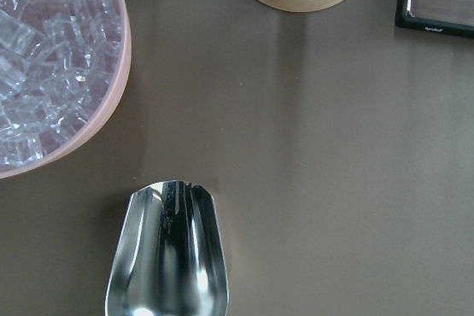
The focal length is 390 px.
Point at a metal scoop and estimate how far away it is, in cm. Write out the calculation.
Location: (166, 299)
Edge pixels: (113, 267), (227, 293)
Size in the image = √((227 - 113)² + (293 - 267)²) = 117 px
Physical size ≈ 9.5 cm
Distance = focal length · physical size / size in the image = 390 · 9.5 / 117 = 31.7 cm
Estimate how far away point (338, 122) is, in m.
0.361
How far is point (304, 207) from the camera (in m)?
0.358
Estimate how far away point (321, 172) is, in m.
0.360
